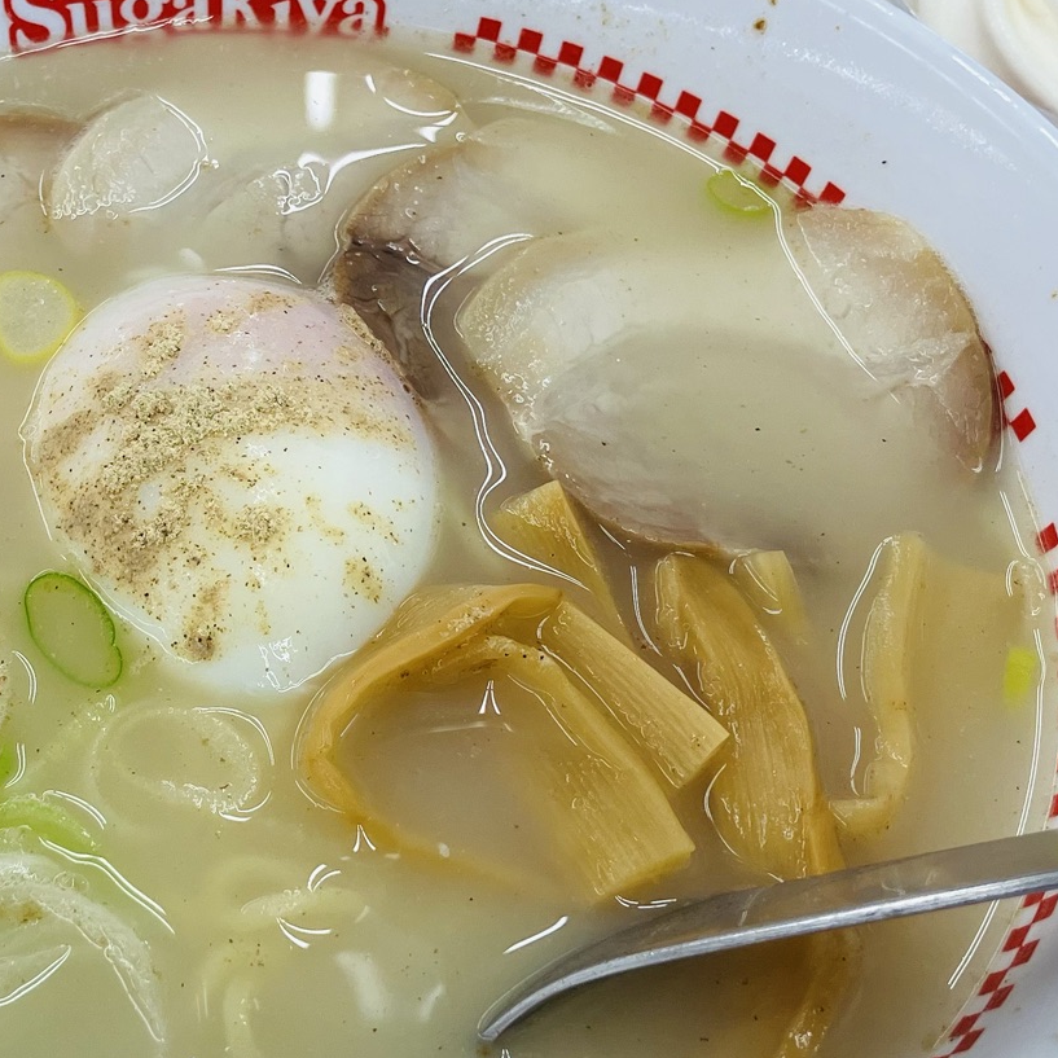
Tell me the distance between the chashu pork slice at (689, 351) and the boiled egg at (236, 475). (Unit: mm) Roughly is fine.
55
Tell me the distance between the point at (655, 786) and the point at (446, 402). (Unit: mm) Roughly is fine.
56
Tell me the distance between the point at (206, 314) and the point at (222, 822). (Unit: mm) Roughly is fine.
61
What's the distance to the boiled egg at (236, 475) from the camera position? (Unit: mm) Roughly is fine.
233
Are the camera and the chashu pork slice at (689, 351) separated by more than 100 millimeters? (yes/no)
Yes.
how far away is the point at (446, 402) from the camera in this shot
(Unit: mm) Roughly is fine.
249
